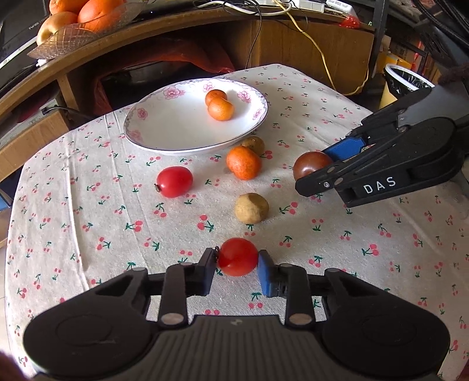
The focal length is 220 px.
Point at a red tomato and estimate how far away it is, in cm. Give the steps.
Position in the image: (238, 256)
Opposite edges: (238, 237), (238, 276)
Size in pixels = 276 - 237 = 39 px
Real size ≈ 2.7 cm
Distance = focal length * real size / size in pixels = 220 * 2.7 / 39 = 15.2 cm
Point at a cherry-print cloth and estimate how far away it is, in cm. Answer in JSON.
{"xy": [90, 217], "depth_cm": 19.1}
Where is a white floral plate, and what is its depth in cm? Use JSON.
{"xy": [171, 122], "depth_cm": 27.4}
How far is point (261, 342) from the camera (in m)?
0.051
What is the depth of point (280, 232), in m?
0.185
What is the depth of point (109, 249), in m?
0.171
